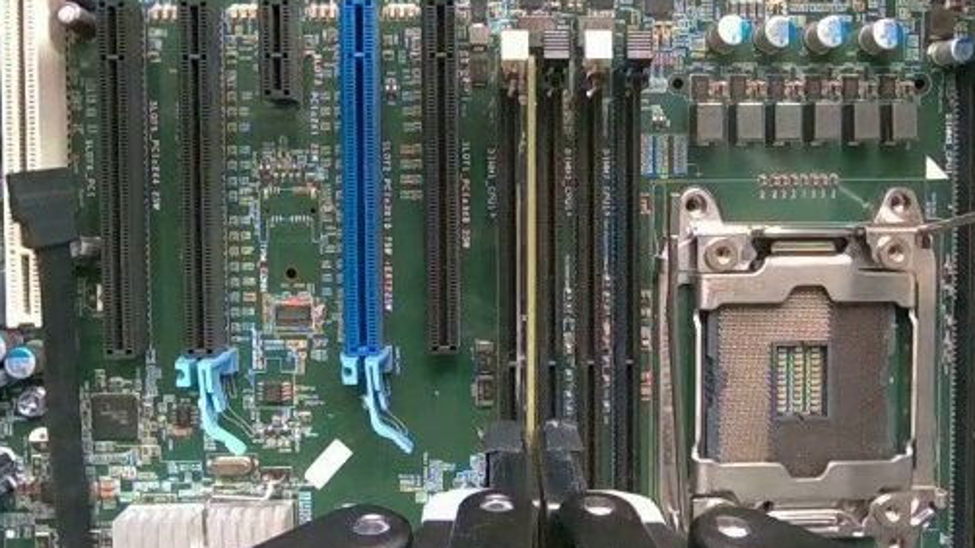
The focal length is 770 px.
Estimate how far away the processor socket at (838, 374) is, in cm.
21.2
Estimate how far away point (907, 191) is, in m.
0.206
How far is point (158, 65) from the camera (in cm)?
19.9
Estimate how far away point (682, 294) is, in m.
0.203
